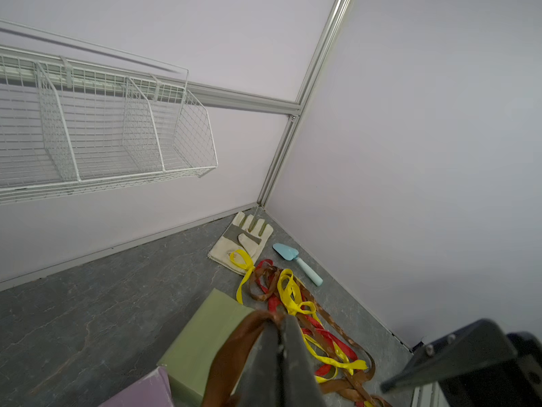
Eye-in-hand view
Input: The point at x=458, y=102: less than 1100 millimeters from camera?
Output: yes
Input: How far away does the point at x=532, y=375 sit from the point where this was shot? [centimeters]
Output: Estimated at 12.1 centimeters.
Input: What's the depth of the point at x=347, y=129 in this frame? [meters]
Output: The point at x=347, y=129 sits about 0.710 meters away.
